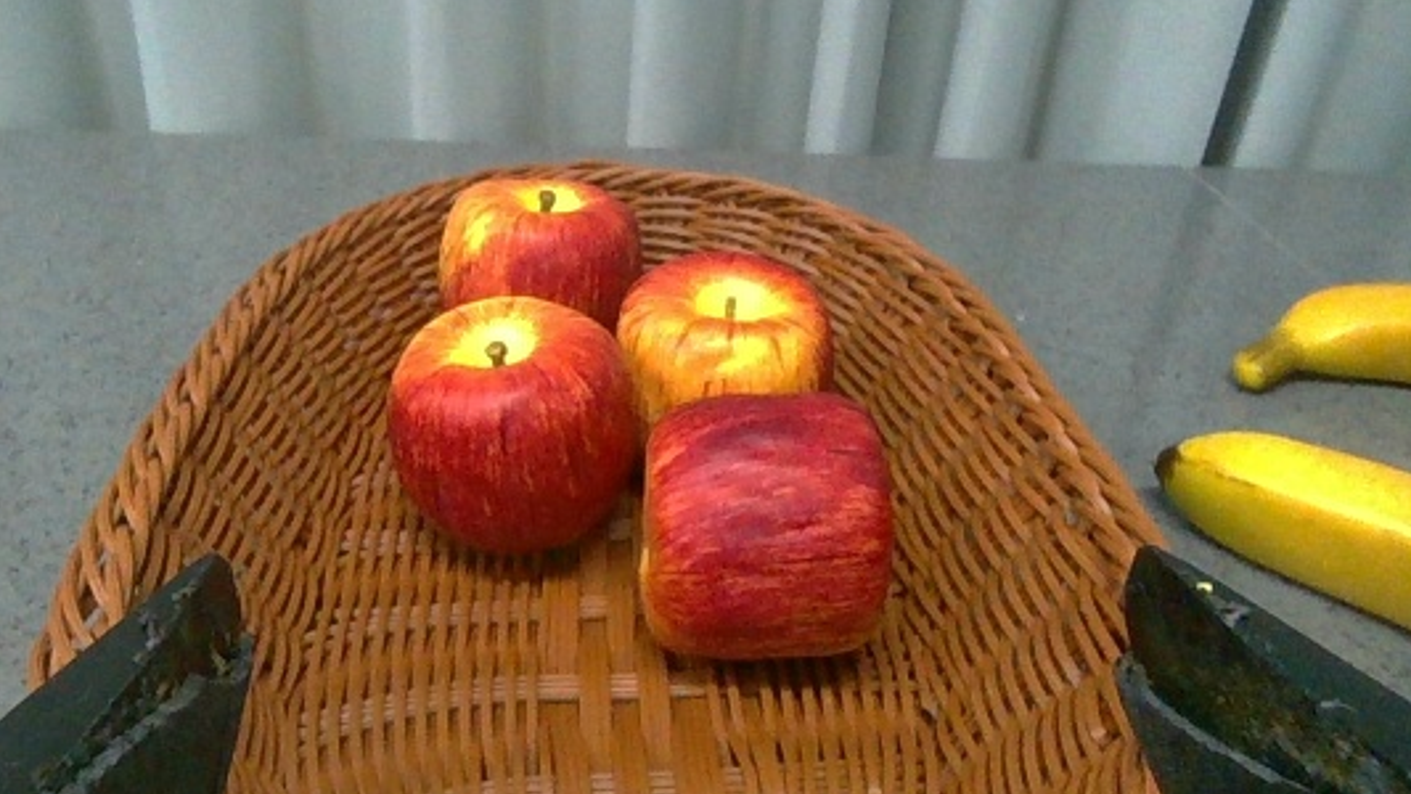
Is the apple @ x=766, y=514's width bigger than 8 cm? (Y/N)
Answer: N
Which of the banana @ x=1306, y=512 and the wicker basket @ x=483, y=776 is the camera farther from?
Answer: the banana
